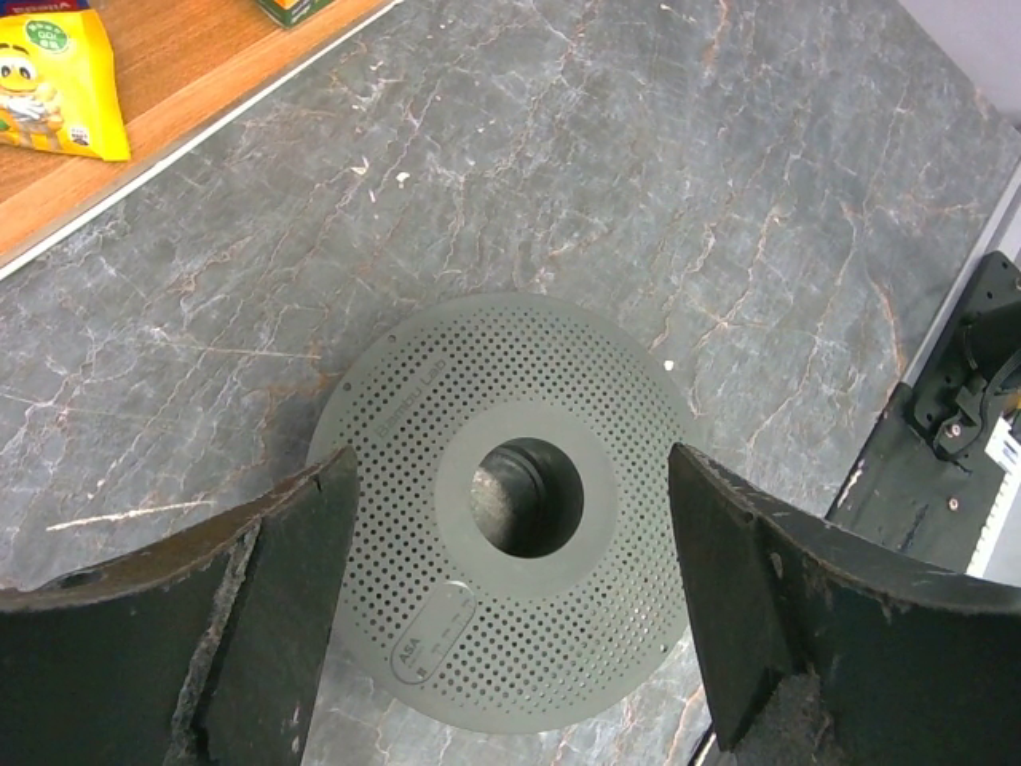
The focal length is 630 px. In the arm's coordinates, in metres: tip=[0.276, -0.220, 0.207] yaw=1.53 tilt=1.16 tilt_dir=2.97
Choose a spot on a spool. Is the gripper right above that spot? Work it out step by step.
Spool: at (511, 623)
Going straight down, the gripper lands at: (427, 508)
Error right in the picture ~ 0.039 m
Error up in the picture ~ -0.048 m
Picture right, in the arm's axes = (cos(yaw), sin(yaw)) = (cos(1.53), sin(1.53)) = (0.041, 0.999)
Picture up, in the arm's axes = (-sin(yaw), cos(yaw)) = (-0.999, 0.041)
Move = error right * picture right + error up * picture up = 0.039 * (0.041, 0.999) + (-0.048) * (-0.999, 0.041) = (0.050, 0.037) m
New position = tip + move = (0.276, -0.220) + (0.050, 0.037) = (0.326, -0.183) m
Distance to move = sqrt(0.050**2 + 0.037**2) = 0.062 m
Lined up (within 0.02 m)? 0.062 >= 0.02, so no
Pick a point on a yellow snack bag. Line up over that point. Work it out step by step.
Yellow snack bag: at (56, 88)
Going straight down, the gripper lands at: (427, 508)
Error right in the picture ~ -0.177 m
Error up in the picture ~ 0.189 m
Picture right, in the arm's axes = (cos(yaw), sin(yaw)) = (cos(1.53), sin(1.53)) = (0.041, 0.999)
Picture up, in the arm's axes = (-sin(yaw), cos(yaw)) = (-0.999, 0.041)
Move = error right * picture right + error up * picture up = -0.177 * (0.041, 0.999) + 0.189 * (-0.999, 0.041) = (-0.196, -0.169) m
New position = tip + move = (0.276, -0.220) + (-0.196, -0.169) = (0.080, -0.389) m
Distance to move = sqrt((-0.196)**2 + (-0.169)**2) = 0.259 m
Lined up already (within 0.02 m)? 0.259 >= 0.02, so no
